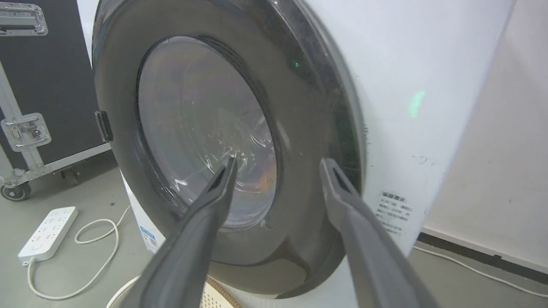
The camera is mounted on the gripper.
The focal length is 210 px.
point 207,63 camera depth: 274 millimeters
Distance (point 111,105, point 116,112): 14 millimeters
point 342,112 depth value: 161 millimeters
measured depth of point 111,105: 375 millimeters
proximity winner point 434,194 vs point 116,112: point 434,194
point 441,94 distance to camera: 154 millimeters
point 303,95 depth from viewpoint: 174 millimeters
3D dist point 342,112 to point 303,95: 35 millimeters
